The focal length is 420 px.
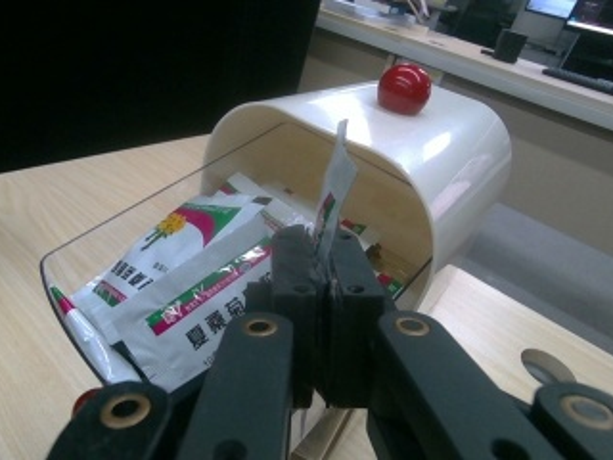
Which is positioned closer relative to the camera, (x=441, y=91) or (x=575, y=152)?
(x=441, y=91)

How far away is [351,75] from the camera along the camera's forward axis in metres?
1.67

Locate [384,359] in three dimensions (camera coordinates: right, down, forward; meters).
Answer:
(0.013, 0.021, 0.069)

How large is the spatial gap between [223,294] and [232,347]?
0.09 m

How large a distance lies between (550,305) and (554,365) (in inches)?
55.20

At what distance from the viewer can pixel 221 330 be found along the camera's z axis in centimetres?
15.0

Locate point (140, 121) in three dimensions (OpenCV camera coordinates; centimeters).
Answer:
(-39.8, -26.0, 96.8)

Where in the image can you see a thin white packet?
[336,192]

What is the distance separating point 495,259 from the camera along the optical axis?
71.54 inches

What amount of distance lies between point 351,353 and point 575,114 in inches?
58.87

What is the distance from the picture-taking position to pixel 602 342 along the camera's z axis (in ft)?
5.00

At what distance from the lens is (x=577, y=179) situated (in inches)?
54.67

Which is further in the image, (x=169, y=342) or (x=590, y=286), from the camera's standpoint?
(x=590, y=286)

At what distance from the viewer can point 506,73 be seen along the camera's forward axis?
1358 millimetres

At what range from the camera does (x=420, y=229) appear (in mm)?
262

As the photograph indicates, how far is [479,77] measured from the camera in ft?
4.61

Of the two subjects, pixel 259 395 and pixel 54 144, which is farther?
pixel 54 144

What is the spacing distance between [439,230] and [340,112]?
7.1 cm
